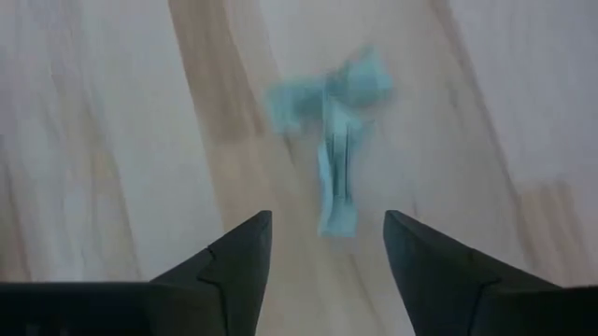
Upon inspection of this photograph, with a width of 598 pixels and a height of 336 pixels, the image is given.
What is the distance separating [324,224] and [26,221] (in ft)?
0.472

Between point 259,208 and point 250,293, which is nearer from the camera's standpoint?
point 250,293

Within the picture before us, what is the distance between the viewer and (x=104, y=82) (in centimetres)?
14.9

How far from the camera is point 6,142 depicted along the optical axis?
0.491 ft

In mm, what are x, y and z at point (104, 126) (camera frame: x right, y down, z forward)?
(-96, -21, 147)

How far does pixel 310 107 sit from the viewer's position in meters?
0.131

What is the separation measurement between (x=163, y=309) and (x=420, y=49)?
14.7cm

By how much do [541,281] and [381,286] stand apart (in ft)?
0.260

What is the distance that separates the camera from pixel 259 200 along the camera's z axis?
0.459ft

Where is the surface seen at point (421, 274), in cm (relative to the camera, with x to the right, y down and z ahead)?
(3.2, 2.8, 8.0)

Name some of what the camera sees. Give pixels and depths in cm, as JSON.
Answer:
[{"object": "wrapper", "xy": [334, 140], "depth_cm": 12.5}]

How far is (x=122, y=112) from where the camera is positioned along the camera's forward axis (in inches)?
5.80

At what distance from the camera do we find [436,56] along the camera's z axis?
140 mm

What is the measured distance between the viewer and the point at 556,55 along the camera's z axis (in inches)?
5.40

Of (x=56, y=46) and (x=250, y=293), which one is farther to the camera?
(x=56, y=46)

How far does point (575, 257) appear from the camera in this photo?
130 mm

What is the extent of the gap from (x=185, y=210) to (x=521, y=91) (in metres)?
0.164
